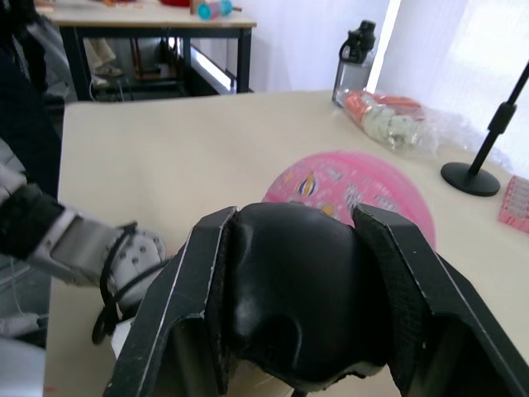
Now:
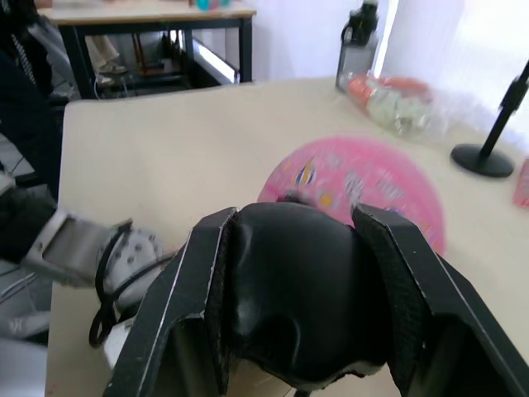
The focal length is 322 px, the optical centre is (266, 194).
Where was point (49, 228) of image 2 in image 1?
[57, 226]
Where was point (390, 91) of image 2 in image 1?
[384, 108]
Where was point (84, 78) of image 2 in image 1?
[82, 80]
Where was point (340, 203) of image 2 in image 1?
[341, 215]
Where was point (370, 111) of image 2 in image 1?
[365, 126]
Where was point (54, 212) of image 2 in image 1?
[63, 211]
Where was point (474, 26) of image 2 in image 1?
[464, 51]
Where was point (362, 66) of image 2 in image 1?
[358, 83]
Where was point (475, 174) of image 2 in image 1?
[463, 192]
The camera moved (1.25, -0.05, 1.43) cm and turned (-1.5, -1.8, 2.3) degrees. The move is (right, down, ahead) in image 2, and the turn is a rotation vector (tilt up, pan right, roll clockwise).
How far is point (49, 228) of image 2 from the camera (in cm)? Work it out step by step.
In image 1: (57, 226)
Lens distortion: small
Corrected for the turn = (57, 226) rotated by (1.5, 1.8, -2.3) degrees = (73, 225)
Disparity in x = 73 − 49 = 24 px
Pixels from centre = 73 − 266 = -193 px
Depth = (focal length × move right − pixels from centre × move ahead) ÷ disparity = (322 × 1.25 − (-193) × 1.43) ÷ 24 = (402.5 − (-275.99)) ÷ 24 = 678.49 ÷ 24 = 28.3 cm
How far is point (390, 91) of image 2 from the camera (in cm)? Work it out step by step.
In image 1: (384, 108)
Lens distortion: small
Corrected for the turn = (384, 108) rotated by (1.5, 1.8, -2.3) degrees = (393, 93)
Disparity in x = 393 − 390 = 3 px, too small to triangulate
Depth ≈ 69.7 cm
